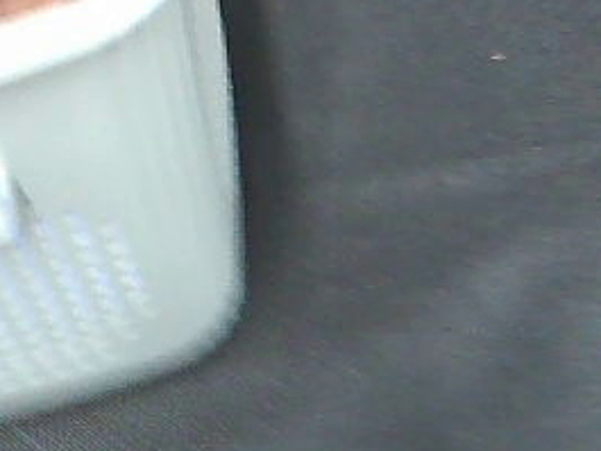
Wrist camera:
Prompt: i need the depth for the dark cloth at [574, 48]
Response: 54 cm

Prompt: What's the camera's distance to the white perforated basket at [55, 252]?
Response: 37 cm

Prompt: Checking: how far is the dark cloth at [574, 48] from the white perforated basket at [55, 252]?
Response: 29 cm

Prompt: Of the spot at pixel [91, 366] and the spot at pixel [78, 166], which is a longer way from the camera?
Response: the spot at pixel [91, 366]

Prompt: Of the spot at pixel [232, 50] and the spot at pixel [563, 302], which lies nearer to the camera?
Response: the spot at pixel [563, 302]

Prompt: What is the depth value of the spot at pixel [511, 1]?
Response: 57 cm

Prompt: What is the Euclidean distance between the spot at pixel [78, 166] and the spot at pixel [232, 50]?
Response: 24 cm

